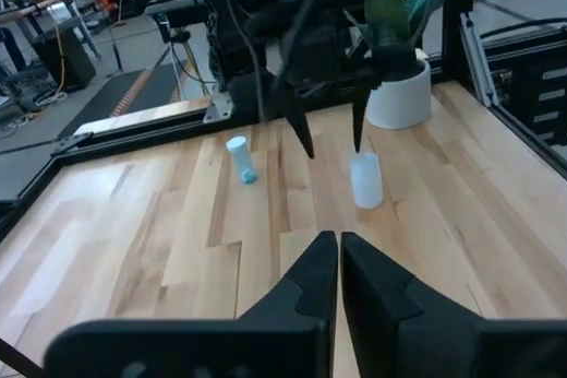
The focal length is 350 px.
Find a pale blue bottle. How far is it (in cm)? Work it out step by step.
Location: (242, 158)
Endpoints: (234, 137), (252, 182)
Size in the image = √((252 − 234)² + (182 − 137)²) = 48 px
Real size ≈ 6.7 cm
Depth = focal length × real size / size in the image = 350 × 6.7 / 48 = 48.9 cm
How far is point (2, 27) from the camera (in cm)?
344.1
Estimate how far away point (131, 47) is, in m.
4.397
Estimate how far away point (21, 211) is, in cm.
53.3
